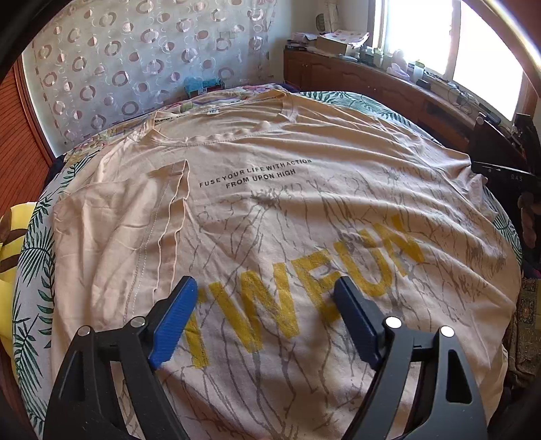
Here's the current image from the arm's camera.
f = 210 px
nearer item, the surface at (367, 249) vs the surface at (154, 65) = The surface at (367, 249).
the surface at (377, 280) → the surface at (367, 249) length = 2.3 cm.
the surface at (174, 127) observed depth = 25.3 cm.
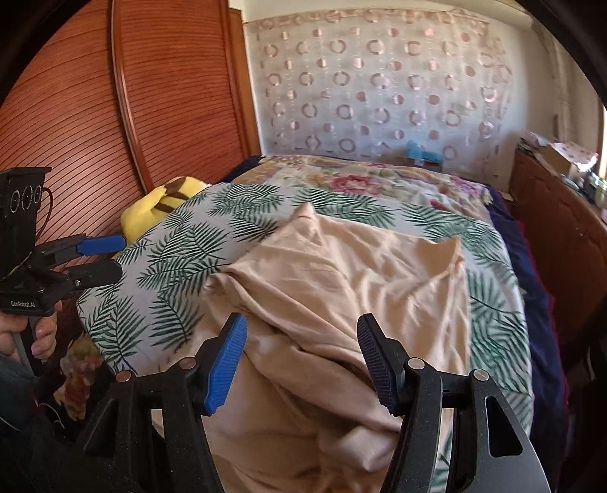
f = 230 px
nearer item, the surface at (481, 242) vs the surface at (314, 444) = The surface at (314, 444).
the surface at (273, 211) → the surface at (481, 242) length = 37.9 cm.
the surface at (269, 140) observed depth = 215.6 cm.
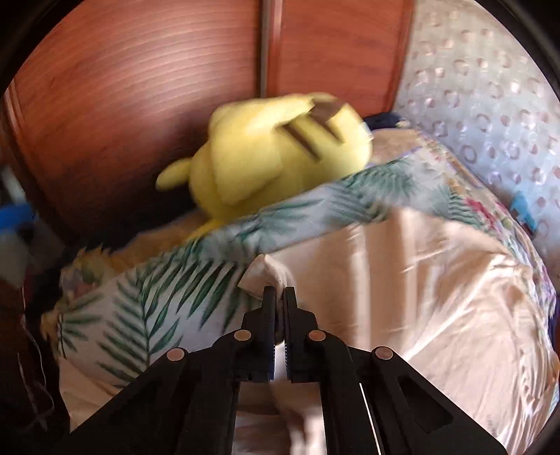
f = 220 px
nearer item, the surface at (439, 146) vs the surface at (334, 209) = The surface at (334, 209).
the surface at (276, 258) → the surface at (334, 209) length = 7.5 cm.
the surface at (276, 258) observed depth = 15.2 cm.
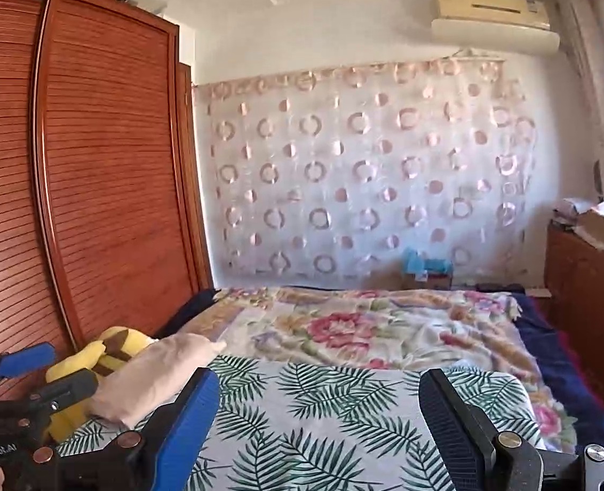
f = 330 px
nearer item, the surface at (73, 80) vs the surface at (519, 303) = The surface at (73, 80).
the surface at (73, 80) → the surface at (478, 421) length = 117.7 cm.
the surface at (478, 421) observed depth = 7.8 cm.
